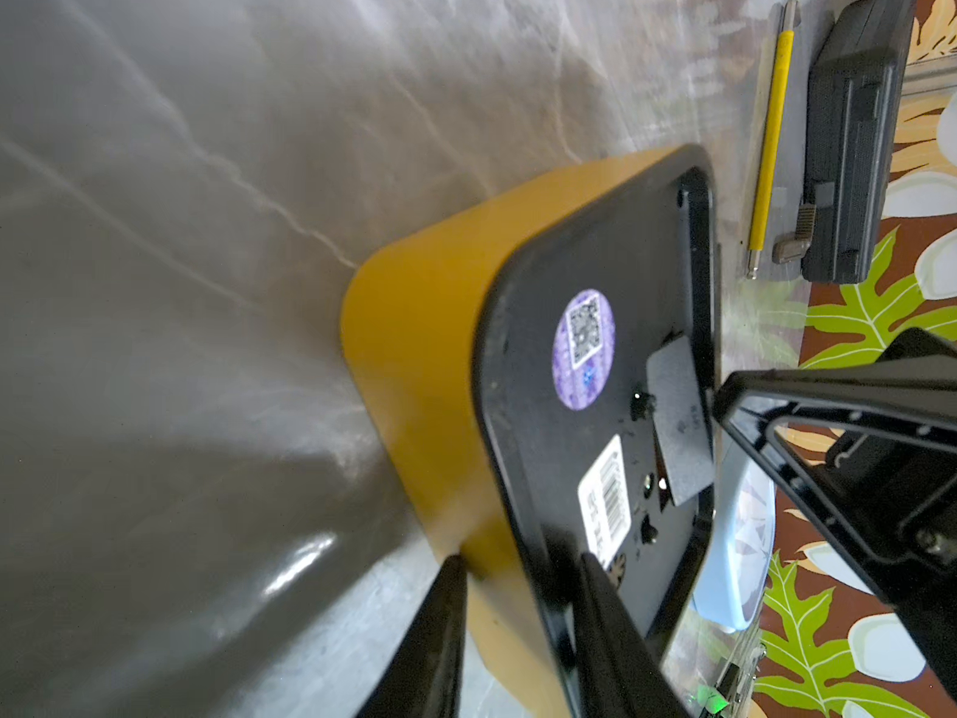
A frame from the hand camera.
(1) Give the fingertip-relative position of the white label at x=603, y=498, gripper frame.
a) right 2 centimeters / up 1 centimeter / forward 1 centimeter
b) left 2 centimeters / up 1 centimeter / forward 1 centimeter
Solution: a
